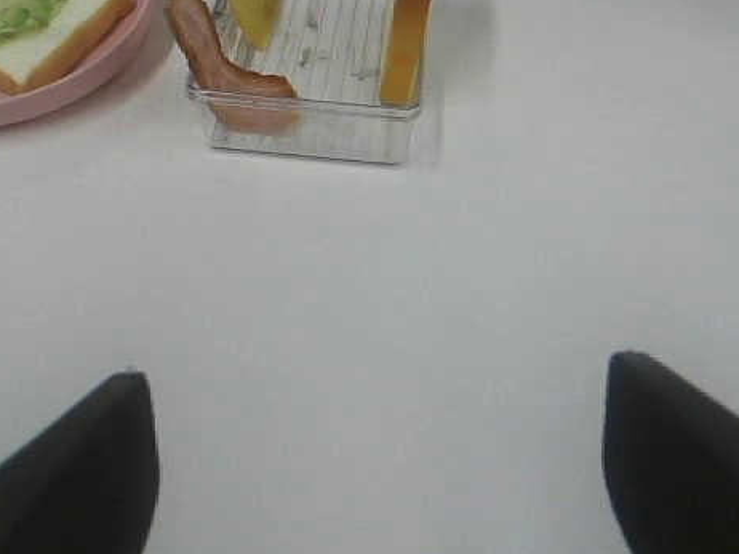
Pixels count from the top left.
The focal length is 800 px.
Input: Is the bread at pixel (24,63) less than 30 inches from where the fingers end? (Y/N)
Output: Y.
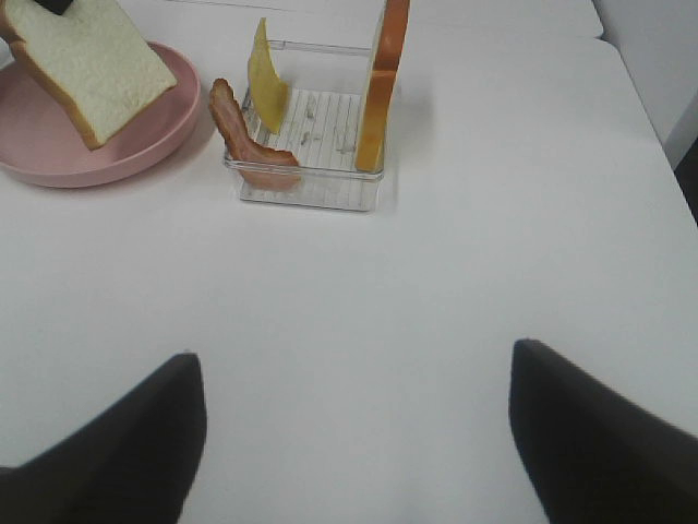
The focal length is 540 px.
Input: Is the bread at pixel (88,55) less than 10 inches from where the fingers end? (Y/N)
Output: N.
